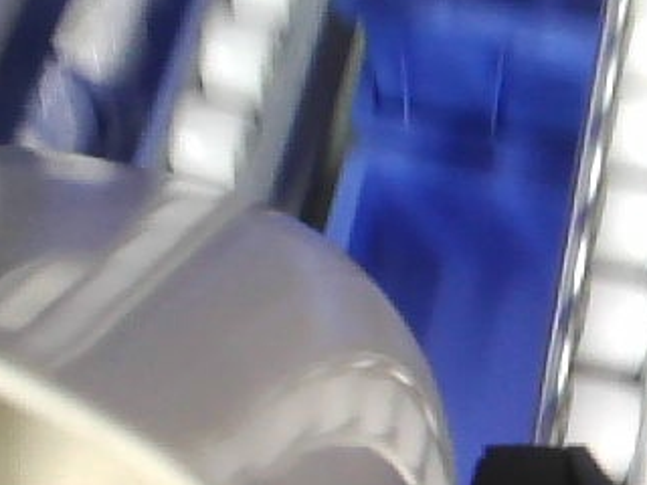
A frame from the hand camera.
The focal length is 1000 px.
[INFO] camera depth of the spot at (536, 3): 31 inches
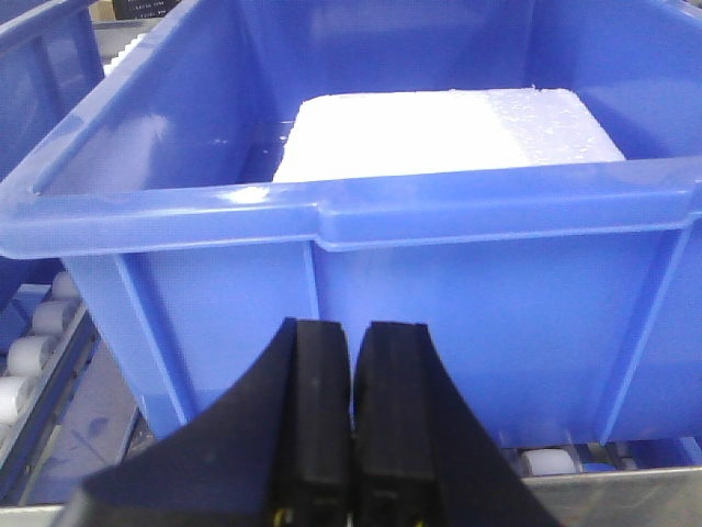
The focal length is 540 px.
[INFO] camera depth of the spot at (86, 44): 22 inches
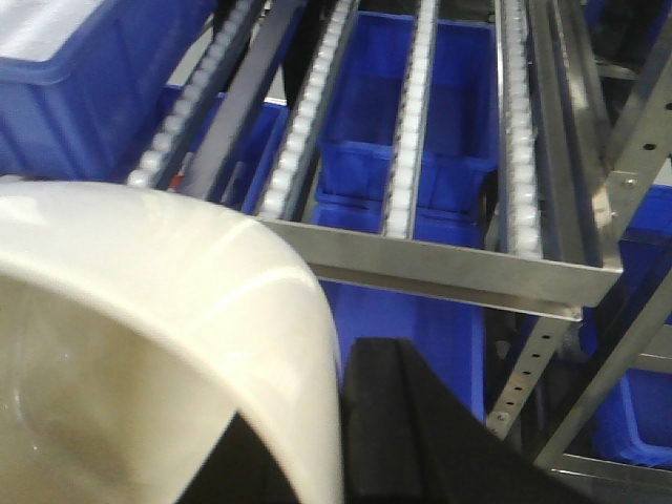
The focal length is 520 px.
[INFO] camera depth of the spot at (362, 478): 3 inches
